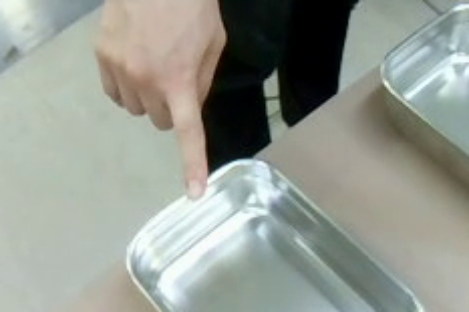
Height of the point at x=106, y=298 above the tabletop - 0 mm
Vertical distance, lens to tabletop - 487 mm
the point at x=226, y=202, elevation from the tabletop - 28 mm
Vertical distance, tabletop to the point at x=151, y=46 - 139 mm
